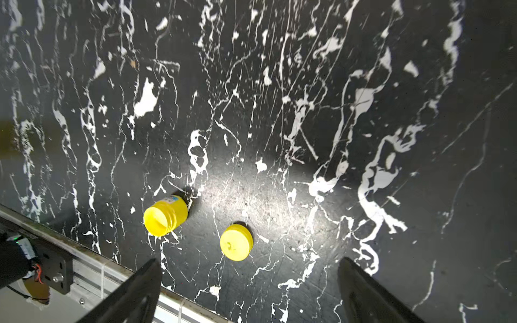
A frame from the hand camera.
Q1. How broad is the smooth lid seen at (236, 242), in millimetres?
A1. 36 mm

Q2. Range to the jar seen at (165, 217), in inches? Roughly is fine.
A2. 7 in

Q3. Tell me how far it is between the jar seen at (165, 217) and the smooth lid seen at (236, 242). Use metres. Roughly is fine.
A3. 0.07 m

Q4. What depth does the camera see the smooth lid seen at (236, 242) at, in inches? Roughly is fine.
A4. 7 in

